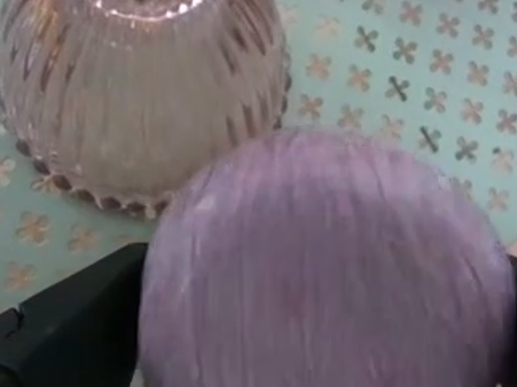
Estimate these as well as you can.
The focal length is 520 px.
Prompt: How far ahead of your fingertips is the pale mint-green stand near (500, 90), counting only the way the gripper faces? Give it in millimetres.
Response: 47mm

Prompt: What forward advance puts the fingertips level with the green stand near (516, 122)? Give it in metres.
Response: 0.044m

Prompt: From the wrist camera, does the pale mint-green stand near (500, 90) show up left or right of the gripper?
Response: right

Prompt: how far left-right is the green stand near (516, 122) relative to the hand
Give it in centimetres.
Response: right 6.0cm

